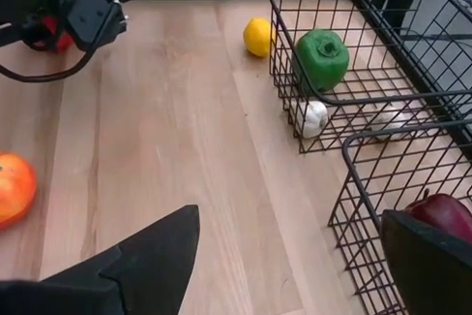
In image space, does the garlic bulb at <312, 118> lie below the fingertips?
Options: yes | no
no

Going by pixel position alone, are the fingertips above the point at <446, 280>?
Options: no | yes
yes

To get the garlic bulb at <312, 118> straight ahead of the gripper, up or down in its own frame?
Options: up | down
down

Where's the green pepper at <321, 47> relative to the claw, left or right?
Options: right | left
right

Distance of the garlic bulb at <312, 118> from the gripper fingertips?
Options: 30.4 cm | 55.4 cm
30.4 cm

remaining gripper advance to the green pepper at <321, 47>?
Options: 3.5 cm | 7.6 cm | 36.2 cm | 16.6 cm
36.2 cm

